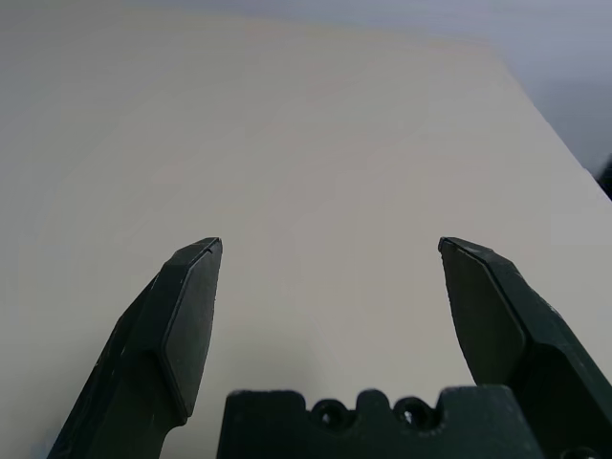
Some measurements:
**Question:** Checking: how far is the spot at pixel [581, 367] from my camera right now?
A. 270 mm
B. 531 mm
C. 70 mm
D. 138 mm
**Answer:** C. 70 mm

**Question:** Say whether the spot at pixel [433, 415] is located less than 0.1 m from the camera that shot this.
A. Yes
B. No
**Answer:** A. Yes

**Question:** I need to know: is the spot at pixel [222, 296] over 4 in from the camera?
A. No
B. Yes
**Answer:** B. Yes

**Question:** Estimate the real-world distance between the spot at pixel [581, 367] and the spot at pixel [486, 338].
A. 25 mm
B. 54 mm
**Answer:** A. 25 mm

